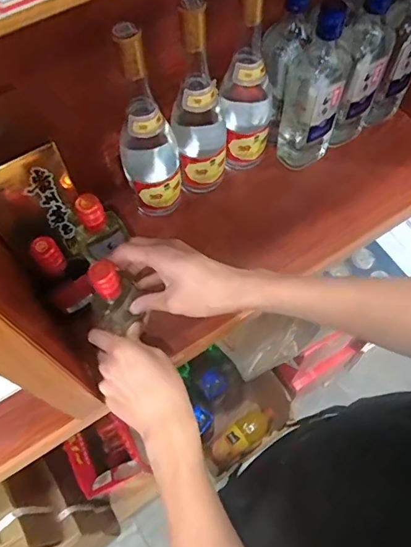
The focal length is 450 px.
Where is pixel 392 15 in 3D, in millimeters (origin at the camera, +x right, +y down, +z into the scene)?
(244, -337, 590)

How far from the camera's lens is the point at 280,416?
1503mm

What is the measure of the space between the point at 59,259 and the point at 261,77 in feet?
1.085

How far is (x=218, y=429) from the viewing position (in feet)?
4.951

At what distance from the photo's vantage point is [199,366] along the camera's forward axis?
129.5 centimetres

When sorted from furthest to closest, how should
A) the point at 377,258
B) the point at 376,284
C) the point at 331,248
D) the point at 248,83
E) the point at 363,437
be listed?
the point at 377,258 → the point at 331,248 → the point at 248,83 → the point at 376,284 → the point at 363,437

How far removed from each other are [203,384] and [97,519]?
0.440 meters

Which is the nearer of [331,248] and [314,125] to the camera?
[314,125]

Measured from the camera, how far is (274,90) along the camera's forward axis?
2.071 ft

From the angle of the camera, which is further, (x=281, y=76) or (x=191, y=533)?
(x=281, y=76)

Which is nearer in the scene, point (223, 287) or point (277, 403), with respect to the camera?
point (223, 287)

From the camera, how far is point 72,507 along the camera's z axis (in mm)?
1024

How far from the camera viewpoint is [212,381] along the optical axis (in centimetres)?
129.1

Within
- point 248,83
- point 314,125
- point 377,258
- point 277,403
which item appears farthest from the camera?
point 277,403

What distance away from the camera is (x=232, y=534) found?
1.322 ft

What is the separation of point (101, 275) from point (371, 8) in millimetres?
443

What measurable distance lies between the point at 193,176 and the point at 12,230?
10.02 inches

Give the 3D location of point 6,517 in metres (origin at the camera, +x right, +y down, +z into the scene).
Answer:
(-0.344, 0.422, 0.792)

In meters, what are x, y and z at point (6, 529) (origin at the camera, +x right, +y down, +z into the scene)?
(-0.340, 0.438, 0.783)

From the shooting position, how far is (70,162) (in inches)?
23.74

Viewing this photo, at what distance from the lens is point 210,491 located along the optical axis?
1.351 feet

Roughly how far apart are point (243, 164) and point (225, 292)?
301mm

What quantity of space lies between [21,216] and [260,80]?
1.080 feet
